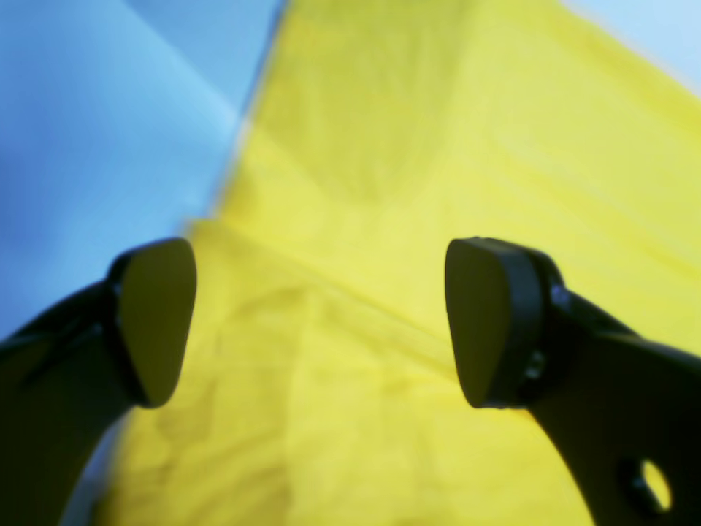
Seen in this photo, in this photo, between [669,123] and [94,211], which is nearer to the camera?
[94,211]

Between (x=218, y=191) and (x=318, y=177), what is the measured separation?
0.181 feet

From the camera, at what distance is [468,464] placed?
219mm

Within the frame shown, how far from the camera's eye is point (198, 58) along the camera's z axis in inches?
8.33

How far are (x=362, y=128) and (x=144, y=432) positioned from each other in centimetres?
19.6

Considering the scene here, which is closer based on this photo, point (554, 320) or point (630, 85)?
point (554, 320)

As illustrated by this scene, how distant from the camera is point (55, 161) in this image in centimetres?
17.5

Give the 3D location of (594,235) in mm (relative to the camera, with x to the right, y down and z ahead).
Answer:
(170, -19, 289)

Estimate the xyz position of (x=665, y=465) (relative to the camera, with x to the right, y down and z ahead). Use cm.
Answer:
(4.3, 2.8, 5.6)

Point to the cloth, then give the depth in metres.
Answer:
[436, 147], 0.258 metres

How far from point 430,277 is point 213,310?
122 millimetres

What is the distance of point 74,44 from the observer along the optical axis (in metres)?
0.190

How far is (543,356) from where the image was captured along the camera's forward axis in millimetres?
75

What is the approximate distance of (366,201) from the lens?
230 mm

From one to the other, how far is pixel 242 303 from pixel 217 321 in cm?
1.5

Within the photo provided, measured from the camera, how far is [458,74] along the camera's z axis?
277 mm

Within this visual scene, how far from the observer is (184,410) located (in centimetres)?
17.4

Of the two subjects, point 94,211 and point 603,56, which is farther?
point 603,56
